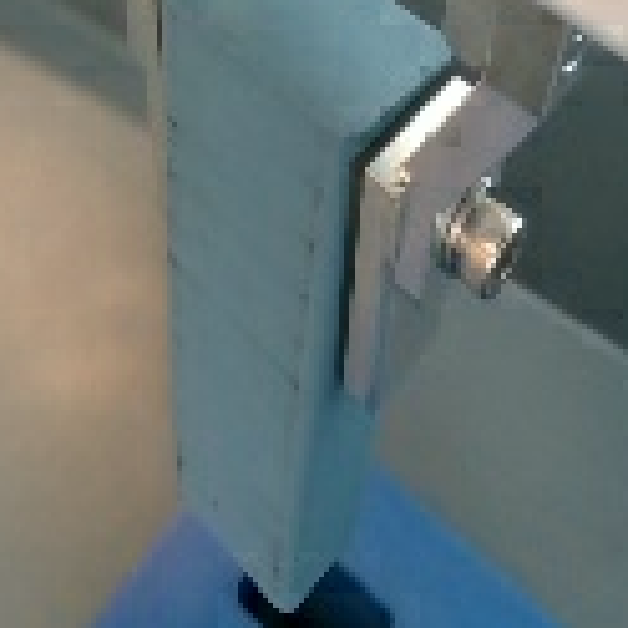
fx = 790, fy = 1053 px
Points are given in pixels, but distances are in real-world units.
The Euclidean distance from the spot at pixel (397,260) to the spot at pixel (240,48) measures 32 mm.
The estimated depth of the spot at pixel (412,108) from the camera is 117 mm.
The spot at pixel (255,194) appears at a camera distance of 124 mm.
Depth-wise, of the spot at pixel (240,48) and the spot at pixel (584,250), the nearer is the spot at pixel (240,48).
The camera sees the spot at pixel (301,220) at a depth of 119 mm.
